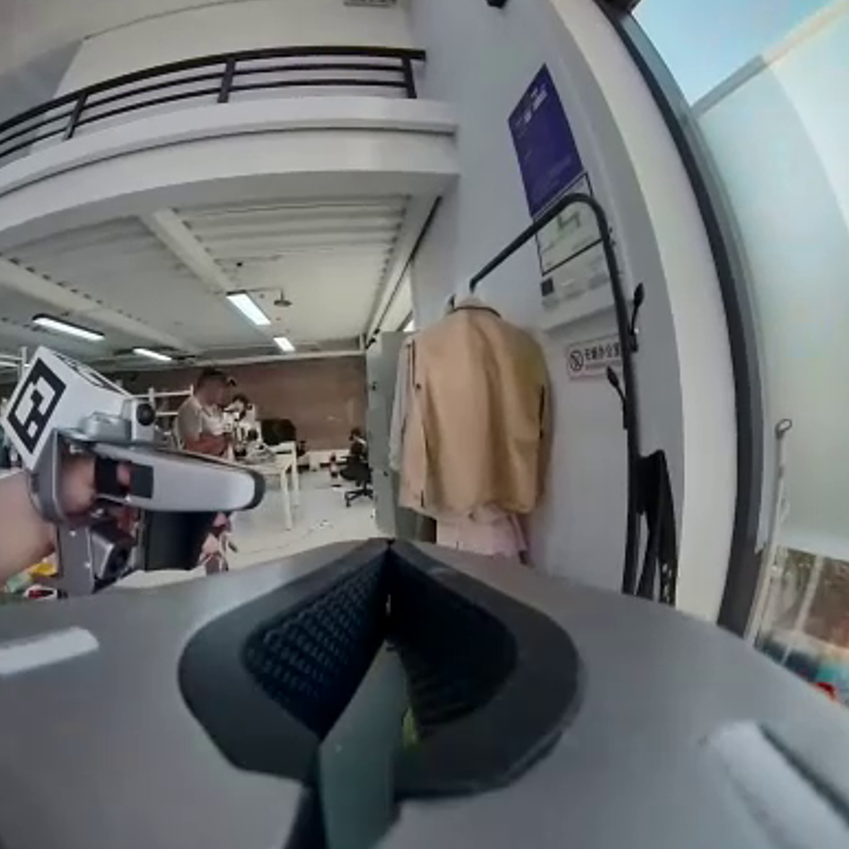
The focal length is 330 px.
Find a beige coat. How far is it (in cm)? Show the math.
Position in the image: (479, 402)
Opposite edges: (471, 509), (482, 306)
Apparent size = √((482 − 471)² + (509 − 306)²) = 203 px
Real size ≈ 72.7 cm
Depth = focal length × real size / apparent size = 330 × 72.7 / 203 = 118.2 cm
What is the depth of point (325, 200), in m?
2.38
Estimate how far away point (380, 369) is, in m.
2.28
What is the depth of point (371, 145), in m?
1.67
